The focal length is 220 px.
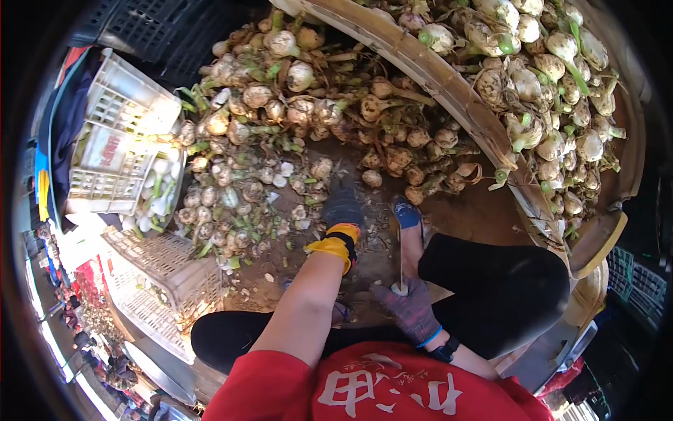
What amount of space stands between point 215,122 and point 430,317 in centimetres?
57.0

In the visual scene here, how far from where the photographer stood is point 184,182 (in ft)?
1.86

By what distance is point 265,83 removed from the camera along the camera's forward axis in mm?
343

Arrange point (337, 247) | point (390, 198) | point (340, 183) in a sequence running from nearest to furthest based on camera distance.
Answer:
point (337, 247), point (340, 183), point (390, 198)

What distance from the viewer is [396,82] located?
0.39 meters

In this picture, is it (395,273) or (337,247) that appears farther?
(395,273)

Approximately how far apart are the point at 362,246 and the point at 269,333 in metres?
0.43

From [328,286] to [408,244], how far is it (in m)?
0.29

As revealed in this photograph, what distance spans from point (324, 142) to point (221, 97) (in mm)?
303

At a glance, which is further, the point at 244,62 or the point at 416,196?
the point at 416,196

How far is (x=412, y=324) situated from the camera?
285 millimetres

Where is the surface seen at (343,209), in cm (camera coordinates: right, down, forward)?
(-0.9, -1.9, 50.4)

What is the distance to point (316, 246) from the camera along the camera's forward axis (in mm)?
418

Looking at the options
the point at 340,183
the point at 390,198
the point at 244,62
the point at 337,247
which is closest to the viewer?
the point at 244,62

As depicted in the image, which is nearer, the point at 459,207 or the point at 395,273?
the point at 459,207

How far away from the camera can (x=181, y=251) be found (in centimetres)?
57.3

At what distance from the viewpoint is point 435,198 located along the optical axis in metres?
0.59

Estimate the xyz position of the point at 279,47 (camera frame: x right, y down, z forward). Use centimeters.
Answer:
(-11.7, -29.0, 26.6)

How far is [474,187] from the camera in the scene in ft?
1.82

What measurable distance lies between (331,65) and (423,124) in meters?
0.26

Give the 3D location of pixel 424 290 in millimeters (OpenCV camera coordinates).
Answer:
(122, 115, 313)

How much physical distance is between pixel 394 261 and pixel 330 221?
268 mm

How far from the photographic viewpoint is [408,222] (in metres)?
0.57
